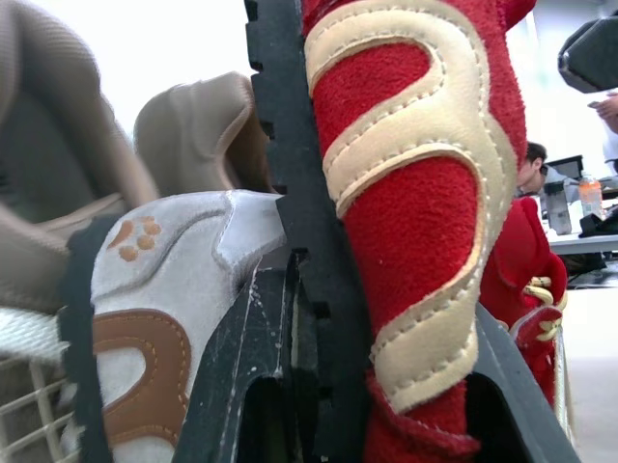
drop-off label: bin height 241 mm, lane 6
Operator: Which of the held red shoe at pixel <415, 193> and the spot at <70, 356> is at the front, depth-wise?
Robot: the held red shoe at pixel <415, 193>
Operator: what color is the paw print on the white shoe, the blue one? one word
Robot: Orange-brown.
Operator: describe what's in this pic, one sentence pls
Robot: A black gripper holds a red shoe with cream trim beside white and beige shoes, with a person and a desk in the bright background.
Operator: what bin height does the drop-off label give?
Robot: The label gives a bin height of 241 mm.
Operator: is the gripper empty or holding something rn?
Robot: It's holding a shoe between its jaws.
